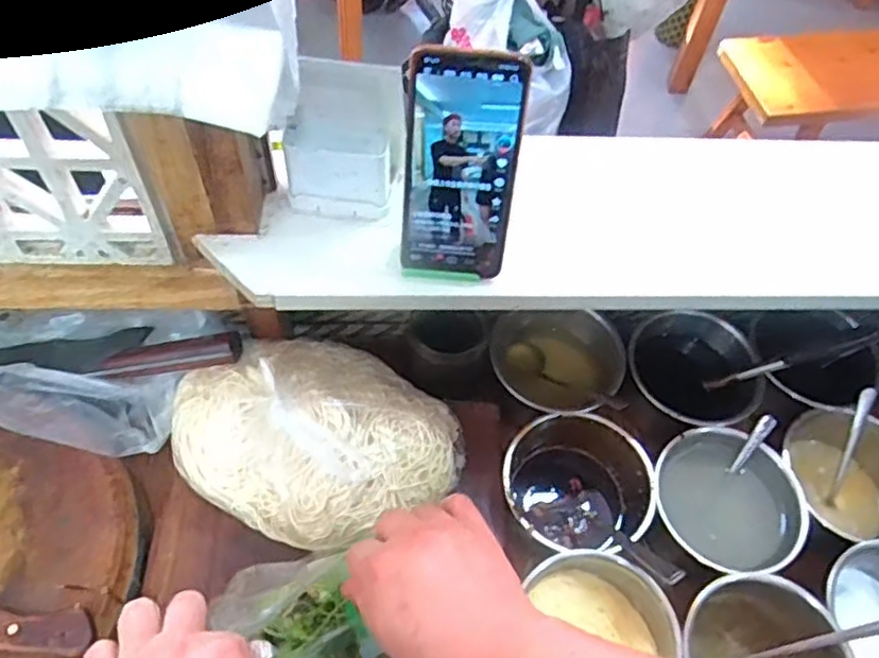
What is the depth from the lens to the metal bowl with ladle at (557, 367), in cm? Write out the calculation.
Edges: (490, 359), (626, 359)
Physical size across the line of sight ≈ 14.2 cm
Size in pixels = 626 − 490 = 136 px
Focal length ≈ 680 px
Depth = focal length × physical size ÷ size in pixels = 680 × 14.2 ÷ 136 = 71.0 cm
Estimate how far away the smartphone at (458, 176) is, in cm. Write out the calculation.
Edges: (470, 50), (446, 276)
Physical size across the line of sight ≈ 15.7 cm
Size in pixels = √((470 − 446)² + (276 − 50)²) = 227 px
Depth = focal length × physical size ÷ size in pixels = 680 × 15.7 ÷ 227 = 47.0 cm
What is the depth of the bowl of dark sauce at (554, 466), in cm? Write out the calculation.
Edges: (502, 482), (655, 482)
Physical size across the line of sight ≈ 14.5 cm
Size in pixels = 655 − 502 = 153 px
Depth = focal length × physical size ÷ size in pixels = 680 × 14.5 ÷ 153 = 64.4 cm
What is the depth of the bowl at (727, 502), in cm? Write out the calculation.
Edges: (656, 505), (808, 505)
Physical size across the line of sight ≈ 14.1 cm
Size in pixels = 808 − 656 = 152 px
Depth = focal length × physical size ÷ size in pixels = 680 × 14.1 ÷ 152 = 63.1 cm
